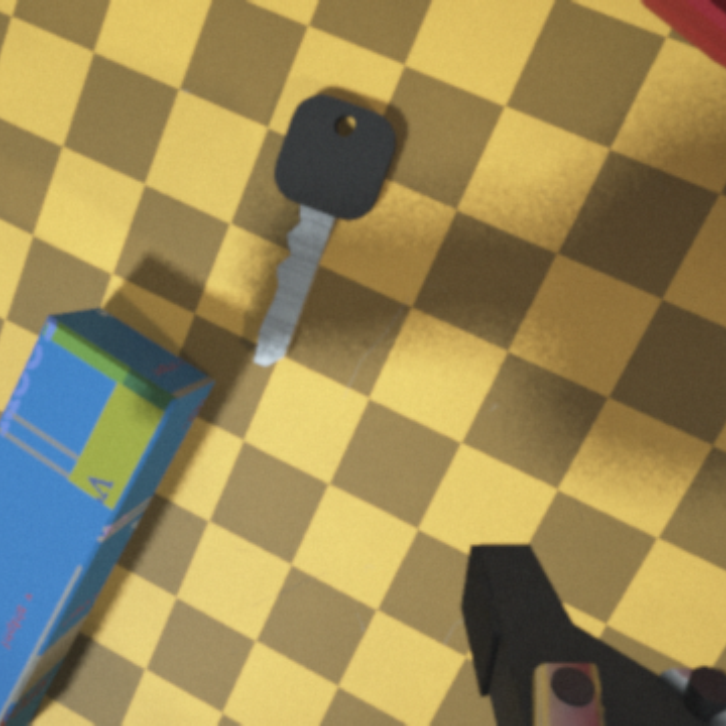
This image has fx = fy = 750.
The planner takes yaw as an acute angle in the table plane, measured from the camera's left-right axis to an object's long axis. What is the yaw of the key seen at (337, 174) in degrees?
69°
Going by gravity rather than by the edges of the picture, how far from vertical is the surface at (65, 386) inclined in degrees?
90°
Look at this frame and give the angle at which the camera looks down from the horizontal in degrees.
77°
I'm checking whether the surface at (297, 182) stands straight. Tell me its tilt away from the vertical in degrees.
90°
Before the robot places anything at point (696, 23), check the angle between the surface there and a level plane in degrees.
87°
